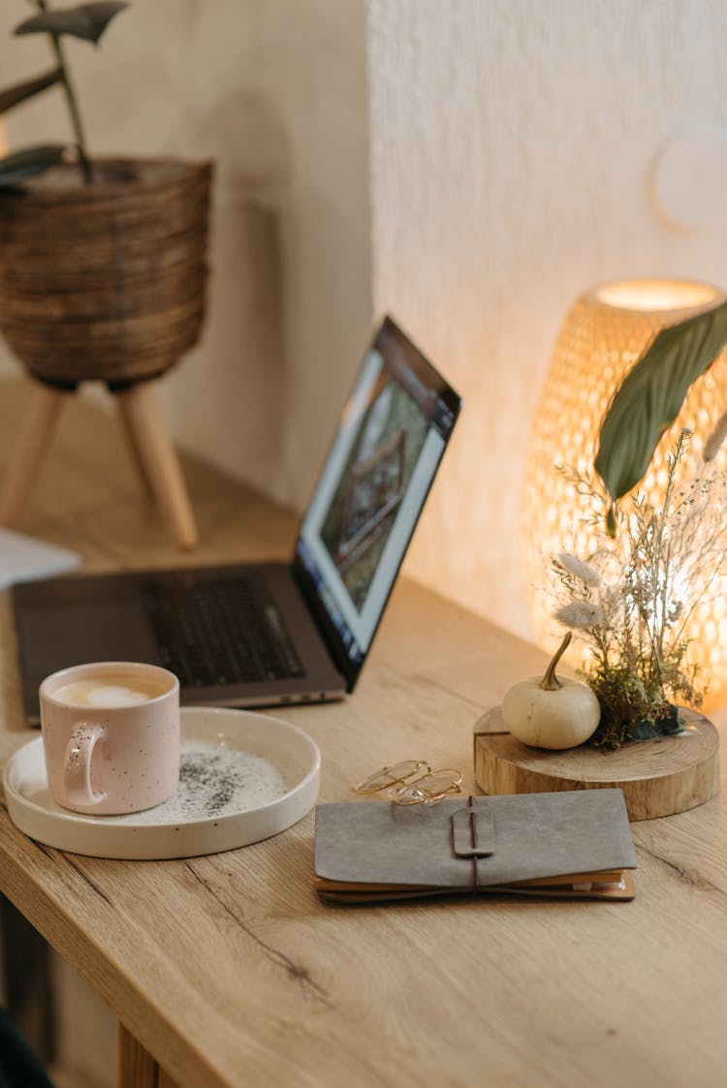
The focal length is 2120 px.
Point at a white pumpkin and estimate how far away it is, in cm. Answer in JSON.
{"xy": [551, 709], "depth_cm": 129.3}
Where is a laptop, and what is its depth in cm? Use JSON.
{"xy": [272, 598], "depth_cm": 163.1}
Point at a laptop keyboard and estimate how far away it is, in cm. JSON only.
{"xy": [220, 631], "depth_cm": 156.4}
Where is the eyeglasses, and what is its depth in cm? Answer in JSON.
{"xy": [413, 782], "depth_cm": 131.4}
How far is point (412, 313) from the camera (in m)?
1.73
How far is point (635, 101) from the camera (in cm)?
176.6
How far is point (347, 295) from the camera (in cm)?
175.6
